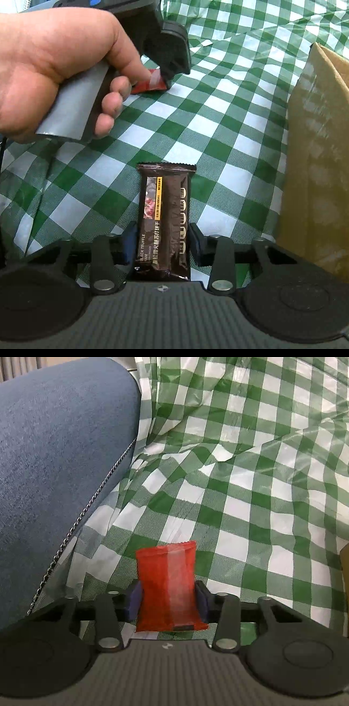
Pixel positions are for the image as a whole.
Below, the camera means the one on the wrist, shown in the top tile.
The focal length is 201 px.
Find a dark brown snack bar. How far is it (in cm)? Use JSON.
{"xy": [164, 217], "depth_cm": 14.0}
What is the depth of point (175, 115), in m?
0.254
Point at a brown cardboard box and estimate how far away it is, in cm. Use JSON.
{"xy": [326, 174], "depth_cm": 11.0}
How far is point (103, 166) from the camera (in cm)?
20.5
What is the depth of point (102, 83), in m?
0.110
